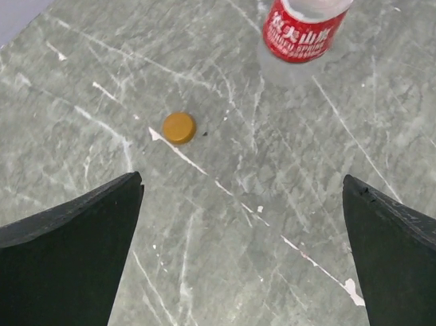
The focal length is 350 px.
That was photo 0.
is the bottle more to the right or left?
right
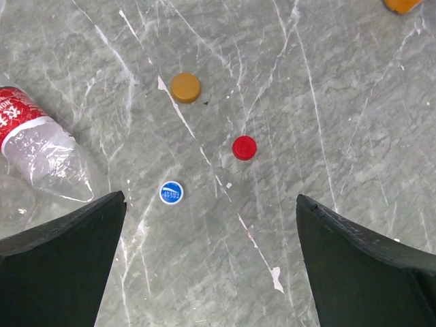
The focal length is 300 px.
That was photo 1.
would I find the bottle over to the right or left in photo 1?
left
